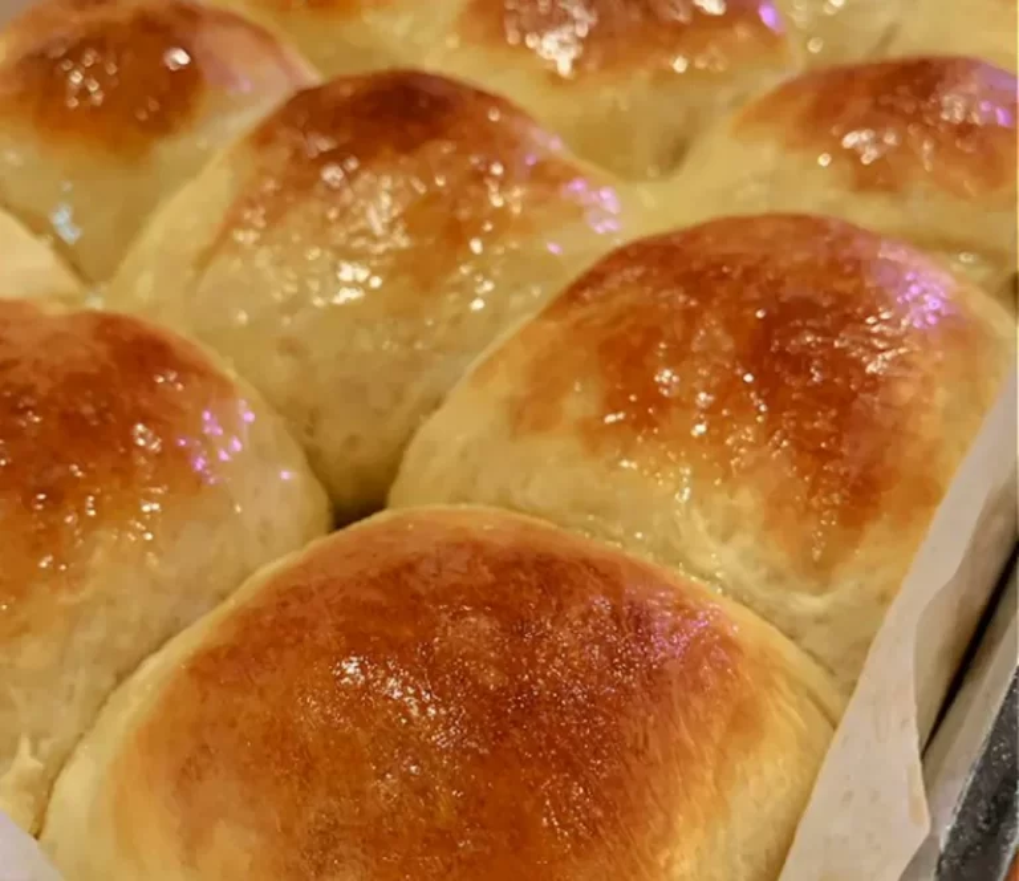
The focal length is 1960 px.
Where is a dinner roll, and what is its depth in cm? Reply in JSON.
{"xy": [454, 722], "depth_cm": 18.9}
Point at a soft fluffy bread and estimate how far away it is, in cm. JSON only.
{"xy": [372, 258], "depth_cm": 25.0}
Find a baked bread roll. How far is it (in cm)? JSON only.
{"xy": [737, 417], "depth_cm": 21.9}
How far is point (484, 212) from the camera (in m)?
0.25
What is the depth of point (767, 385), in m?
0.22
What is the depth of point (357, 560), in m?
0.21
